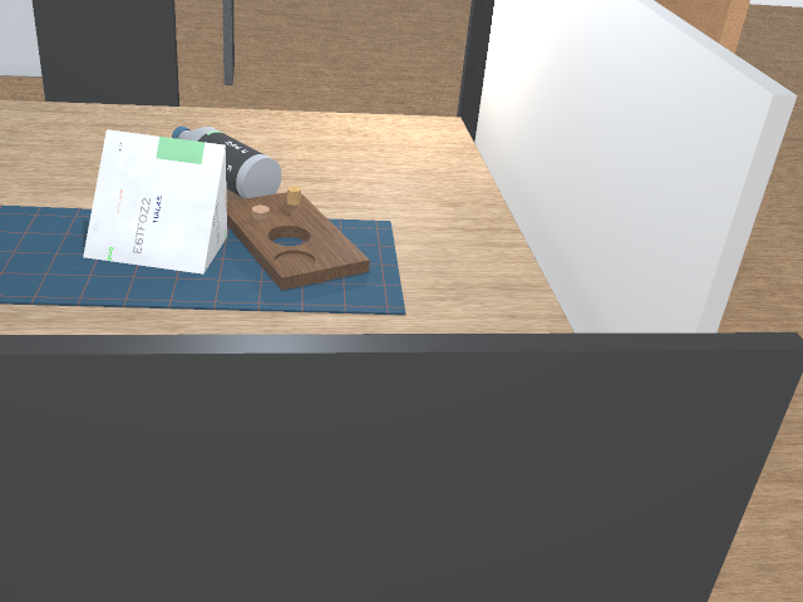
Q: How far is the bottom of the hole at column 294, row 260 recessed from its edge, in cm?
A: 0.4cm.
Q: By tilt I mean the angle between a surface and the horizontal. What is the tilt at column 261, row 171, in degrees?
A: 90°.
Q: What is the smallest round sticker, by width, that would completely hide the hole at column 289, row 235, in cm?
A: 5.3cm.
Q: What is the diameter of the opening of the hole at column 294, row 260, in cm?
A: 4.9cm.
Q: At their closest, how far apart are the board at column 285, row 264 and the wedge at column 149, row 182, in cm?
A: 1.1cm.
